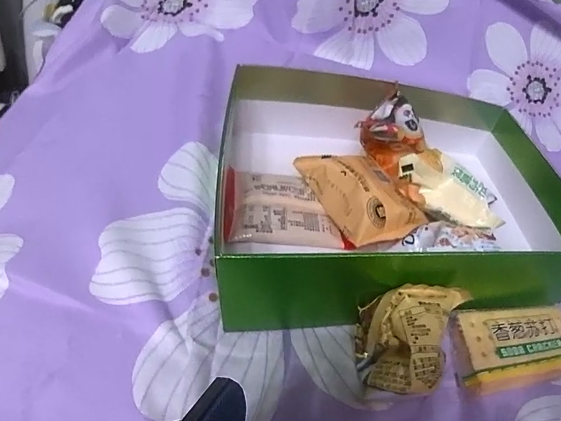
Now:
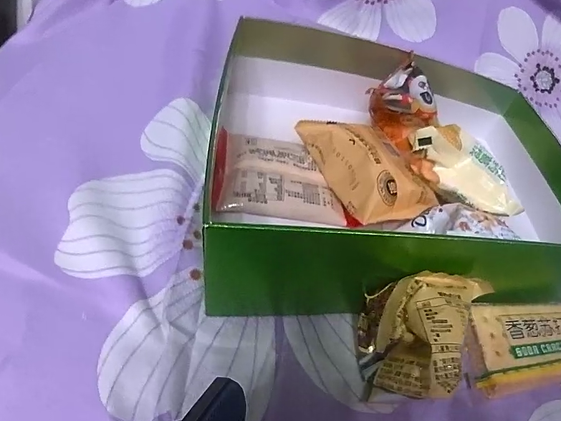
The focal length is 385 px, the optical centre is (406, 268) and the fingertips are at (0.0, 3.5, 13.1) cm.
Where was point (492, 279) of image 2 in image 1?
[471, 287]
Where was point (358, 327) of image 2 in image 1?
[355, 336]
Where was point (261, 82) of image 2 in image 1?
[262, 121]
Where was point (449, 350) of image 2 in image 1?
[426, 350]
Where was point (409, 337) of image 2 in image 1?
[394, 341]
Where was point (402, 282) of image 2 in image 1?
[388, 294]
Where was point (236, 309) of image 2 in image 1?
[249, 324]
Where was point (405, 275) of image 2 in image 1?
[390, 289]
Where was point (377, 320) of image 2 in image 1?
[367, 328]
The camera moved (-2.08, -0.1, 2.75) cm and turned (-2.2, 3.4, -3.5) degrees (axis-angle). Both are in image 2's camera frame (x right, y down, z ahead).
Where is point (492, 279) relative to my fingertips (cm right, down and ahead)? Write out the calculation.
Same point in image 1: (471, 287)
Lens distortion: small
Without the rotation = (471, 287) rotated by (2.2, -3.4, 3.5) degrees = (447, 275)
Parallax in x = 447 − 492 = -45 px
Pixels from centre = 447 − 406 = 41 px
Depth = (focal length × move right − pixels from centre × move ahead) / parallax = (385 × (-2.08) − 41 × 2.75) / (-45) = (-800.8 − 112.75) / (-45) = -913.55 / (-45) = 20.3 cm
Right of the camera = (x − centre x) × depth / focal length = (492 − 406) × 20.3 / 385 = 4.5 cm
Down from the camera = (y − centre y) × depth / focal length = (279 − 268) × 20.3 / 385 = 0.6 cm
From the fingertips = (right, down, depth) − fingertips = (4.5, 0.6, 20.3) − (0.0, 3.5, 13.1) = (4.5, -2.9, 7.2) cm
If I closed now, would that point be between the fingertips? no
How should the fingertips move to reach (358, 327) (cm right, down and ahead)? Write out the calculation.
Same point in image 1: (355, 336)
Lens distortion: small
Without the rotation = (355, 336) rotated by (2.2, -3.4, 3.5) degrees = (328, 318)
Parallax in x = 328 − 358 = -30 px
Pixels from centre = 328 − 406 = -78 px
Depth = (focal length × move right − pixels from centre × move ahead) / parallax = (385 × (-2.08) − (-78) × 2.75) / (-30) = (-800.8 − (-214.5)) / (-30) = -586.3 / (-30) = 19.5 cm
Right of the camera = (x − centre x) × depth / focal length = (358 − 406) × 19.5 / 385 = -2.4 cm
Down from the camera = (y − centre y) × depth / focal length = (327 − 268) × 19.5 / 385 = 3.0 cm
From the fingertips = (right, down, depth) − fingertips = (-2.4, 3.0, 19.5) − (0.0, 3.5, 13.1) = (-2.4, -0.5, 6.4) cm
If I closed now, would that point be between the fingertips? no
